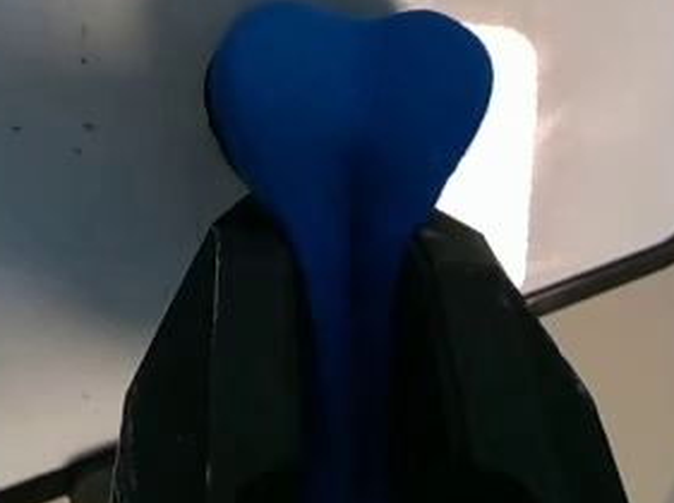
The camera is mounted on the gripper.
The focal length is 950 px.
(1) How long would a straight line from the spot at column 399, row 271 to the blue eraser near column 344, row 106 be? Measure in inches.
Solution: Roughly 0.8 inches.
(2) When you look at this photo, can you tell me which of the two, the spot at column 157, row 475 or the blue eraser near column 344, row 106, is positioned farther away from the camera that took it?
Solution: The blue eraser near column 344, row 106, I'd say.
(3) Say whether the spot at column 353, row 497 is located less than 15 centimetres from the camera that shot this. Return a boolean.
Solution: True
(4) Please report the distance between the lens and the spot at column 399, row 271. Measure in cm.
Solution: That's 11.1 centimetres.
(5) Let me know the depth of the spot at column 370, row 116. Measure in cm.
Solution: Close to 11.4 centimetres.
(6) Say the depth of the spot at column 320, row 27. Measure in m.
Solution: Somewhere near 0.115 metres.
